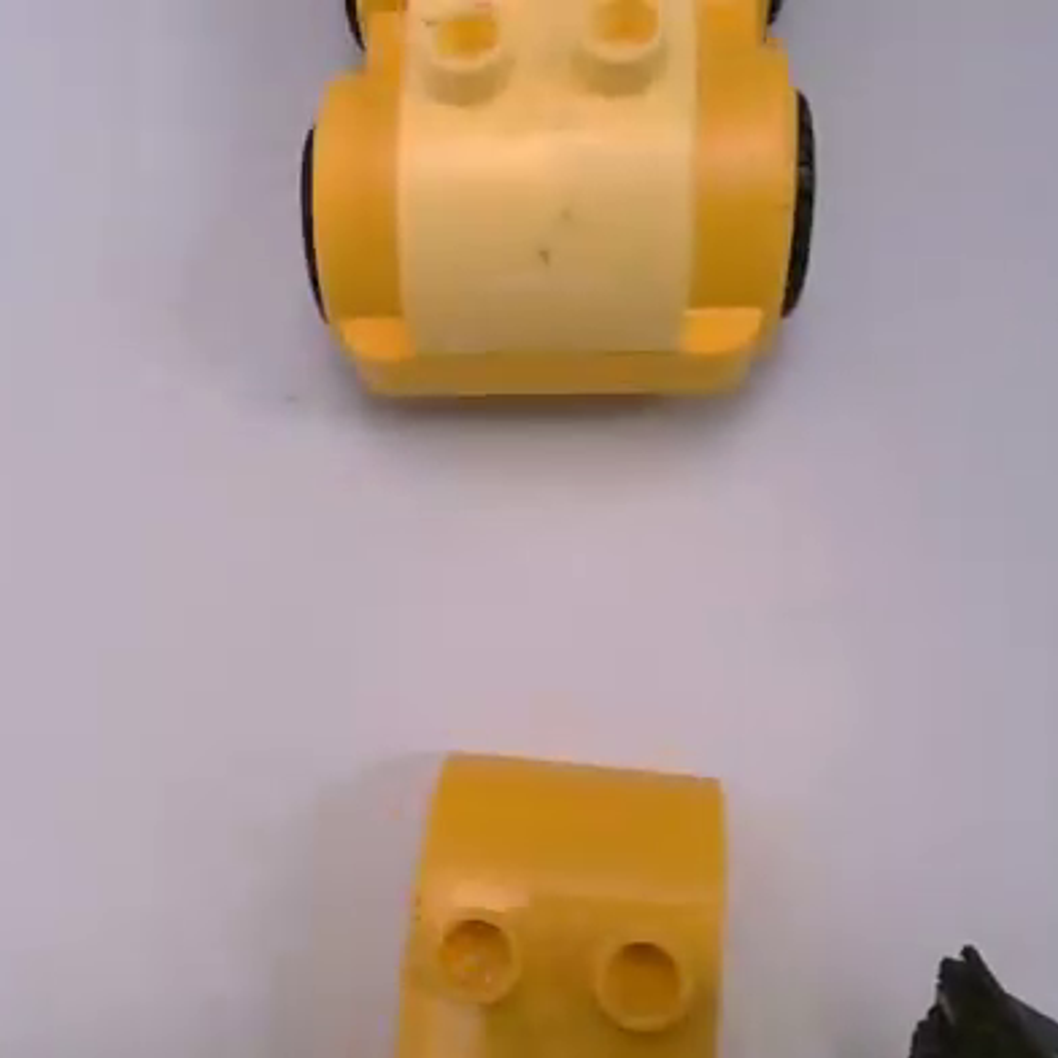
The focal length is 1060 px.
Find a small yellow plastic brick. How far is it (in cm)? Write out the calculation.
Position in the image: (549, 1040)
Opposite edges: (399, 1023), (716, 1048)
Apparent span = sqrt((716 - 399)**2 + (1048 - 1023)**2) = 318 px
Real span ~ 3.1 cm
Distance from the camera = focal length * real span / apparent span = 1060 * 3.1 / 318 = 10.3 cm
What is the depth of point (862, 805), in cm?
12.6
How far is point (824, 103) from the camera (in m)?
0.152
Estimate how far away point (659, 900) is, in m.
0.104
